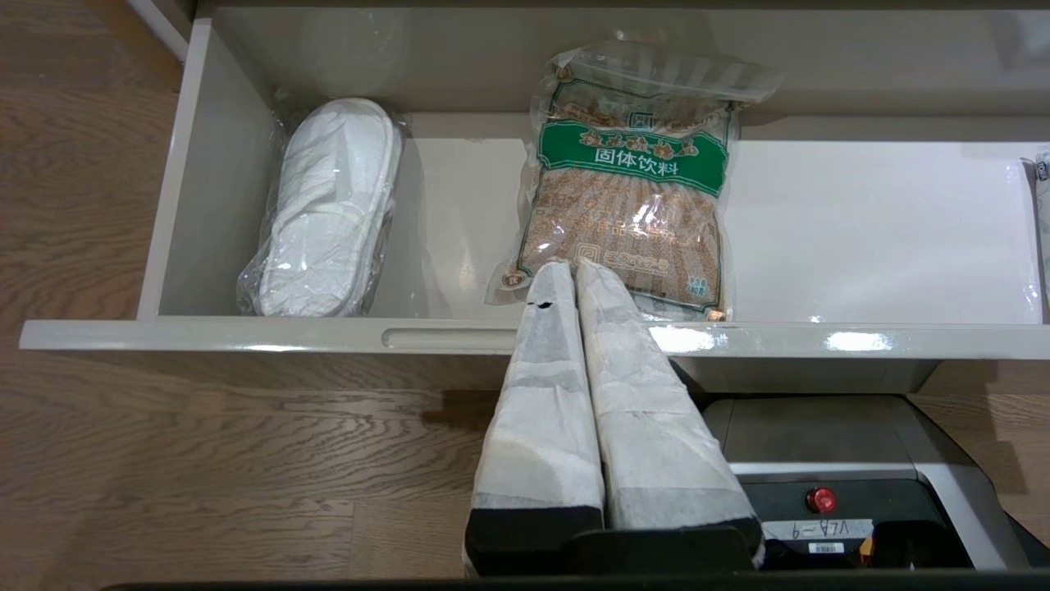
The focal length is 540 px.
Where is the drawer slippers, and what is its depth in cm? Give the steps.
Location: (327, 204)
Edge pixels: (276, 197), (387, 233)
Size in the image = √((387 − 276)² + (233 − 197)²) = 117 px
Physical size ≈ 11.0 cm
Depth = focal length × physical size / size in the image = 540 × 11.0 / 117 = 50.8 cm
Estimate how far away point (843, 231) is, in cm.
56.1
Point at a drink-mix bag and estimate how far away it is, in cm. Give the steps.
Location: (632, 190)
Edge pixels: (534, 154), (718, 196)
Size in the image = √((718 − 534)² + (196 − 154)²) = 189 px
Physical size ≈ 18.8 cm
Depth = focal length × physical size / size in the image = 540 × 18.8 / 189 = 53.7 cm
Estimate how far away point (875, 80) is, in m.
0.526
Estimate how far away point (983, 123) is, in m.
0.588
